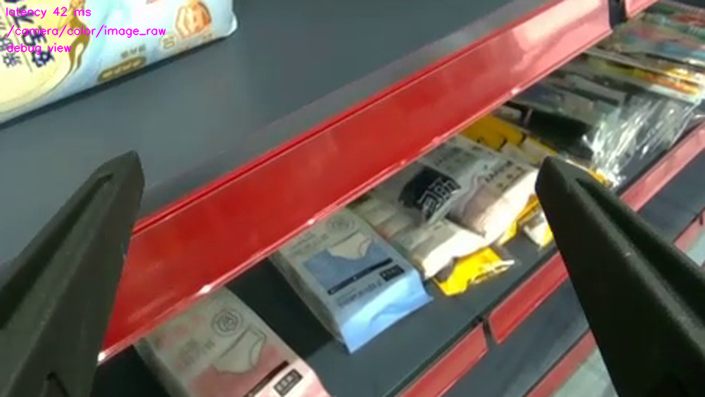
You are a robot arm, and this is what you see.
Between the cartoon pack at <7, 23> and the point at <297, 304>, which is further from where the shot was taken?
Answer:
Farther: the point at <297, 304>
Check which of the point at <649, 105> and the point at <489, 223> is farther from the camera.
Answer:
The more distant is the point at <649, 105>.
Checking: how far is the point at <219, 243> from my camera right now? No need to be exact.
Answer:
207 mm from the camera.
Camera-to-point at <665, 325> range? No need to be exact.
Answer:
It's 89 mm away.
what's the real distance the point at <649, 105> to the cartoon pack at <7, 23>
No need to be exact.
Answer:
Best guess: 864 mm.
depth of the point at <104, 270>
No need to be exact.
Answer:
100 mm from the camera.
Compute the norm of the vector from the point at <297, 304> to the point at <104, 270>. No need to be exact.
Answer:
approx 543 mm
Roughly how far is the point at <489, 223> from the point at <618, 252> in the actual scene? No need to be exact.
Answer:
I'd say 589 mm.
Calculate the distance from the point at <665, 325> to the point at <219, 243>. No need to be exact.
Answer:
I'd say 158 mm.
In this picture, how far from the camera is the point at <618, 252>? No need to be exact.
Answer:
I'd estimate 102 mm.
